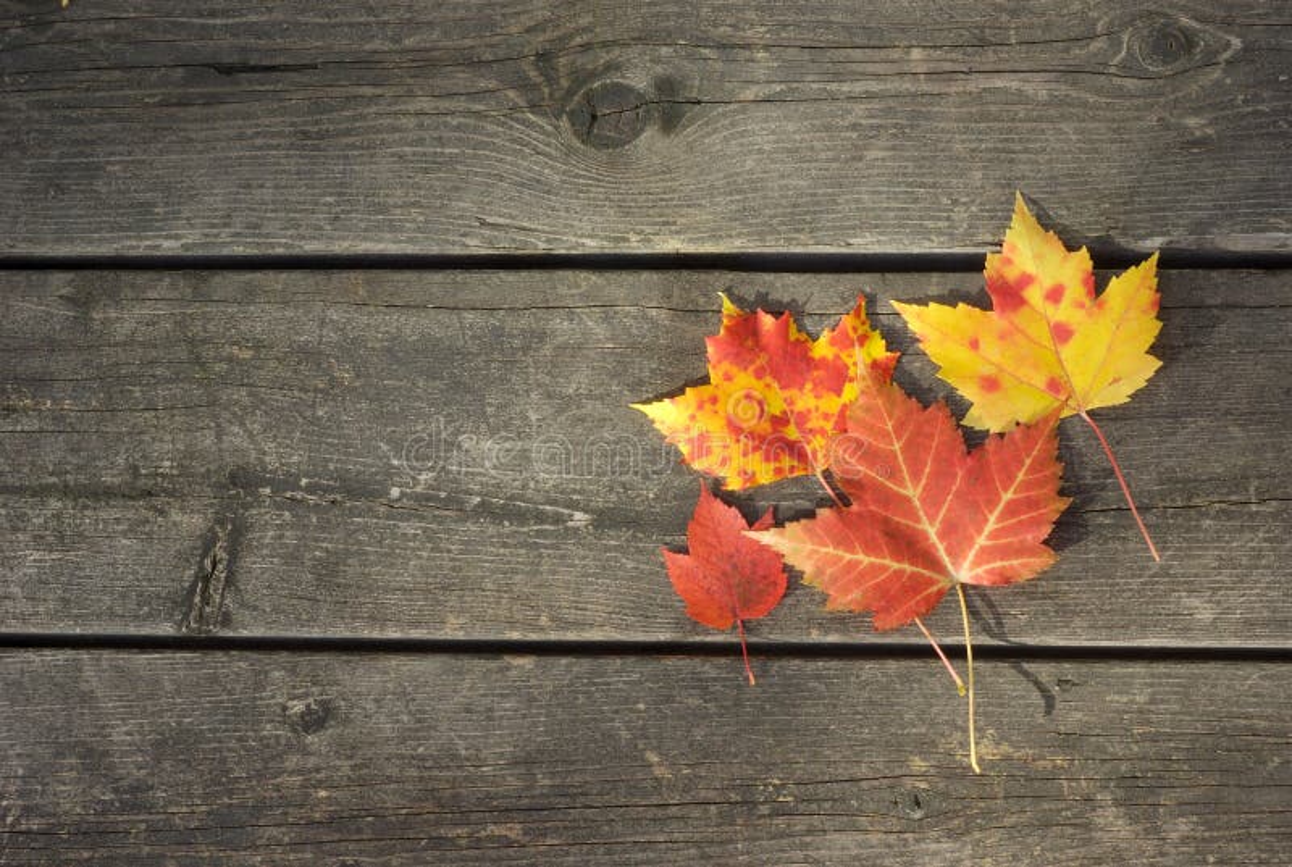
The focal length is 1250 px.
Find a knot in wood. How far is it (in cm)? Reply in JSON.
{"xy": [611, 115], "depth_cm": 48.1}
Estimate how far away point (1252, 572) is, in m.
0.469
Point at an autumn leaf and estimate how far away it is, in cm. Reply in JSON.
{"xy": [927, 512], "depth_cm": 44.5}
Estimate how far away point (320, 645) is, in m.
0.486
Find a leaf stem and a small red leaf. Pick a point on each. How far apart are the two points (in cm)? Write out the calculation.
Leaf stem: pixel (971, 678), depth ≈ 47.0 cm
Small red leaf: pixel (725, 569), depth ≈ 46.6 cm
Gap across the image ≈ 10.2 cm
Depth gap = 47.0 − 46.6 = 0.4 cm
Straight-line distance = √(gap across the image² + depth gap²) = √(10.2² + 0.4²) = 10.2 cm
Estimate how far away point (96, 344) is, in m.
0.487
